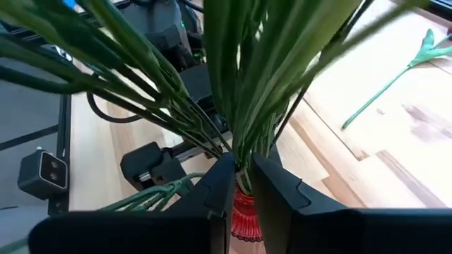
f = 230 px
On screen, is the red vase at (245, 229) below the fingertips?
yes

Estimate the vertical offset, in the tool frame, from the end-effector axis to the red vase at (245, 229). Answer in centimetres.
8 down

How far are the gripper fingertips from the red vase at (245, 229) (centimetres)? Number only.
9

